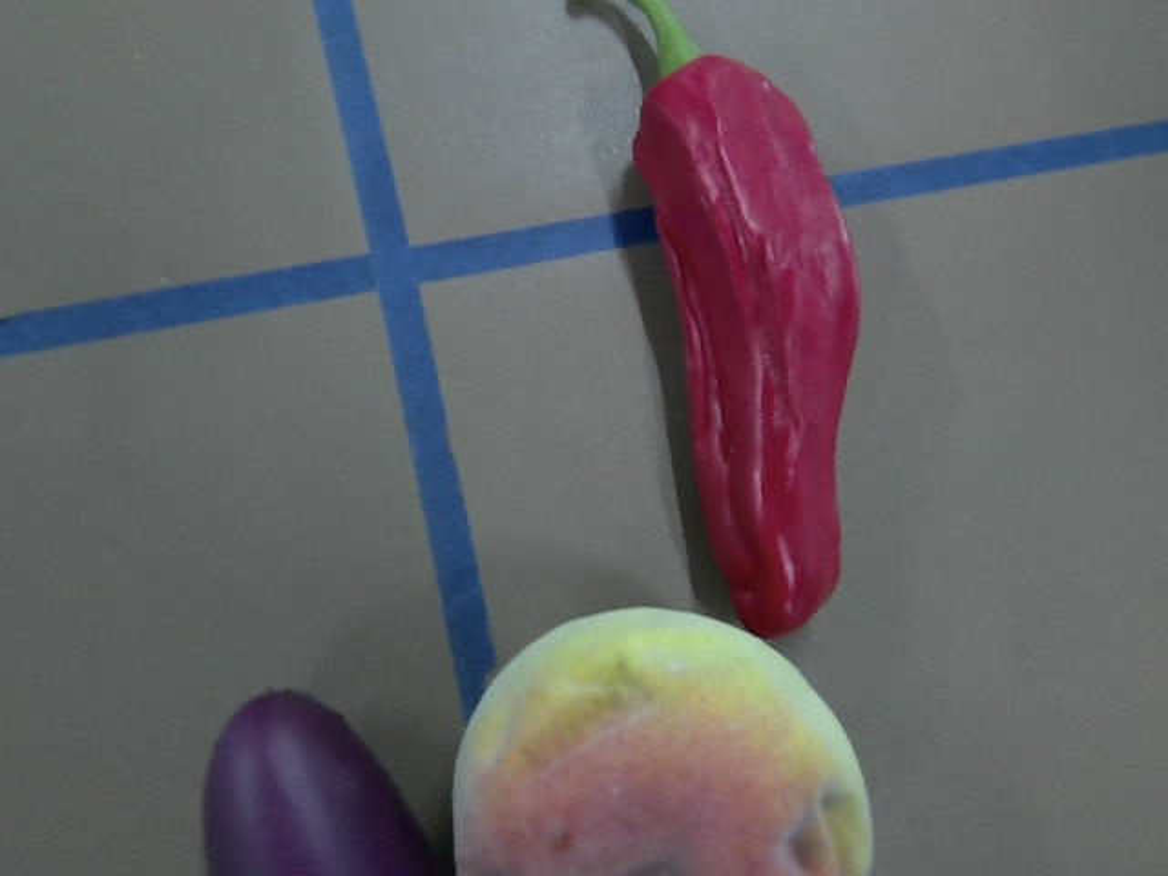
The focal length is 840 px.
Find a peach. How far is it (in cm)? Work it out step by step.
Pixel: (646, 740)
Edges: (462, 741), (849, 741)
Apparent span = 849 - 462 = 387 px
Physical span ~ 6.7 cm
Distance = focal length * physical span / apparent span = 840 * 6.7 / 387 = 14.5 cm
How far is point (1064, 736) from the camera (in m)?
0.210
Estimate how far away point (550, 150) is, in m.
0.223
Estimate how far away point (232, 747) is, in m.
0.163
